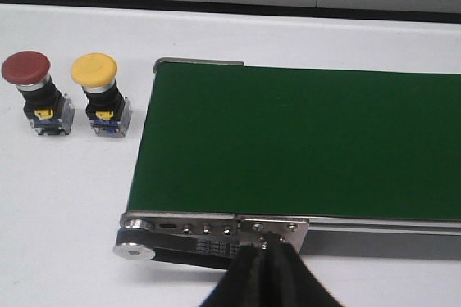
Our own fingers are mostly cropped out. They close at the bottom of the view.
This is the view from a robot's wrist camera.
**Question:** To aim at the yellow button at (93, 69), must I shift up or down in what my camera sees? Answer in a sentence.
**Answer:** It has to go up to point at the yellow button at (93, 69).

**Question:** How far forward of the tool tip is the red button at (26, 67), along the tool axis? Roughly is fine. Tell me briefly.
**Answer:** Approx. 0.26 m.

**Question:** Which direction and how far sideways to align the fingertips with the red button at (26, 67)? Roughly is fine. Tell me briefly.
**Answer:** 0.19 m left, more or less.

**Question:** Is it a move to the right to line the TCP up with the yellow button at (93, 69)?
**Answer:** nope

